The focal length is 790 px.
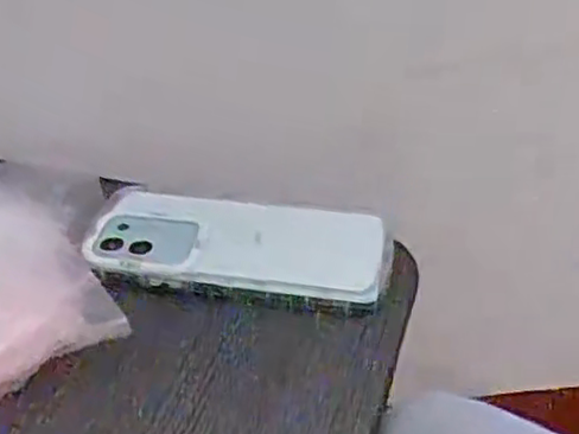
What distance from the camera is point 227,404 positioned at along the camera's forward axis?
363 millimetres

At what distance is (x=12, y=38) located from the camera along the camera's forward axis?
0.464 m

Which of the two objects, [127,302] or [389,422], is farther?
[127,302]

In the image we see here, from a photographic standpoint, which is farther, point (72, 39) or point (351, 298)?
point (72, 39)

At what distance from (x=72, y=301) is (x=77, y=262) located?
2.9 cm

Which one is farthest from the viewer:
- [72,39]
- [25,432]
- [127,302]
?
[72,39]

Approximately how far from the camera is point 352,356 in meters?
0.385

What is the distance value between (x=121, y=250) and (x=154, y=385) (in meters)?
0.094

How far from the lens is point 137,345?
0.378 meters

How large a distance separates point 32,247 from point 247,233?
0.119 meters

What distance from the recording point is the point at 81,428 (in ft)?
1.146

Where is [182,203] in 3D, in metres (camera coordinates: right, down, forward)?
(-0.064, -0.008, 0.467)

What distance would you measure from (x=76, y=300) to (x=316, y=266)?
127 millimetres

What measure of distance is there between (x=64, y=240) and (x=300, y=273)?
0.134 metres

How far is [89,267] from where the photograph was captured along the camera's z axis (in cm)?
41.8

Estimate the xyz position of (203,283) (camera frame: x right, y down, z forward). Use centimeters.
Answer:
(-4.6, 3.6, 41.7)

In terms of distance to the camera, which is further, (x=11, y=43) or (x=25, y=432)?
(x=11, y=43)

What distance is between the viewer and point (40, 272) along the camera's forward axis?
0.415 meters

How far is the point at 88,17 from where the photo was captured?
0.439m

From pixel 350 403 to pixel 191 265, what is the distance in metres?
0.117

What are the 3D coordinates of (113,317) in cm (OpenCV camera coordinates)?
(-8.8, 5.0, 38.8)

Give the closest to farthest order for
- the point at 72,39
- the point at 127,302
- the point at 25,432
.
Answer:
the point at 25,432 → the point at 127,302 → the point at 72,39

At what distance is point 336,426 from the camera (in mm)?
357
